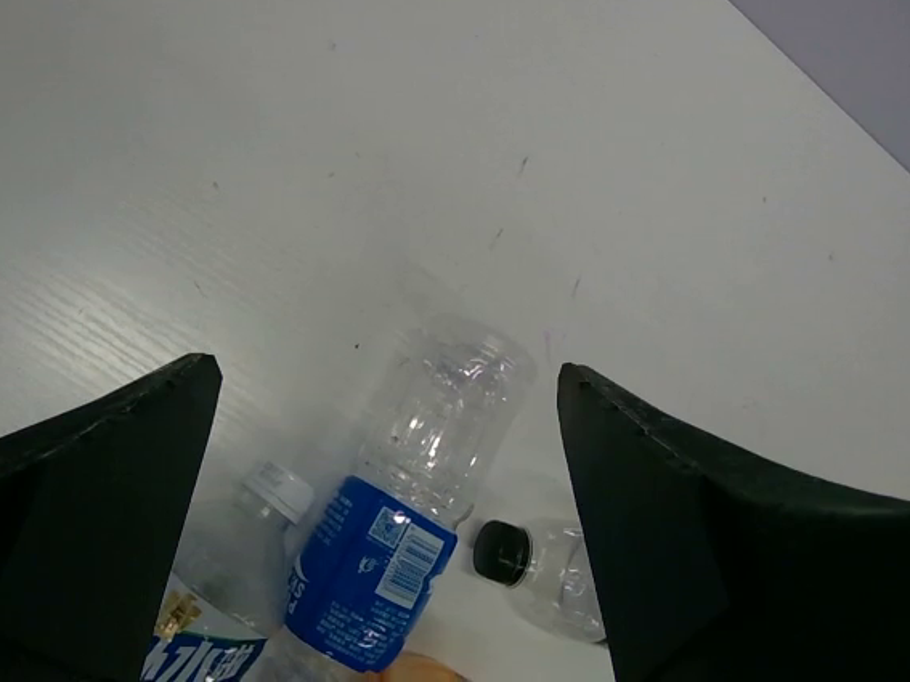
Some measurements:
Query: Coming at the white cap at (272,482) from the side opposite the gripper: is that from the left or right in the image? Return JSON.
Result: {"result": "left"}
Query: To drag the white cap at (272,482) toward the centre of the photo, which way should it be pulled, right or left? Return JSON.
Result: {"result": "right"}
